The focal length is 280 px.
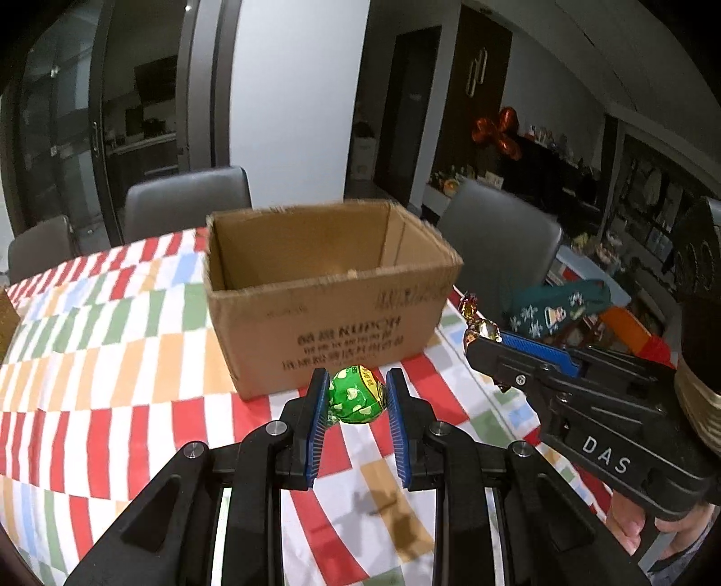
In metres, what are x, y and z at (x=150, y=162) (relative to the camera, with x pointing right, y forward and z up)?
(-2.333, 2.162, 1.638)

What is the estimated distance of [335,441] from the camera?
255 millimetres

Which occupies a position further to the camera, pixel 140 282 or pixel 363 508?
pixel 140 282

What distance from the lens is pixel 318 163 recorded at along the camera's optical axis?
1261 mm

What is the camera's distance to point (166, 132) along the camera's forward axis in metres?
2.155

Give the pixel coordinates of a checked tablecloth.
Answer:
(90, 351)

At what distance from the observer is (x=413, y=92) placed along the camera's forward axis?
2.323 m

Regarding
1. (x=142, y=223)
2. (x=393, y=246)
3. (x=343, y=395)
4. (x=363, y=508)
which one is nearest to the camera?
(x=343, y=395)

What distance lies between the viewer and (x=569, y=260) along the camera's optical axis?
5.184 ft

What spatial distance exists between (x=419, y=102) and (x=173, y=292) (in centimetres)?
297.8

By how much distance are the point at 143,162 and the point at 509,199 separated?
3474 mm

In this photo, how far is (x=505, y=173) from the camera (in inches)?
90.06

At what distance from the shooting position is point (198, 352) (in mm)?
310

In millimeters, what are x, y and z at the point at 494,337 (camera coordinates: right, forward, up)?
(78, 144, -17)

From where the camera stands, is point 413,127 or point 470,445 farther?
point 413,127

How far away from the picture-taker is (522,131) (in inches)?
84.61

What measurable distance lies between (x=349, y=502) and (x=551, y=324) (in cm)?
57.0

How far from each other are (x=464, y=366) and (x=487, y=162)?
105.03 inches

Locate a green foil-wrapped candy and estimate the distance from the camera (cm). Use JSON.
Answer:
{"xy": [356, 396], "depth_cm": 10.9}
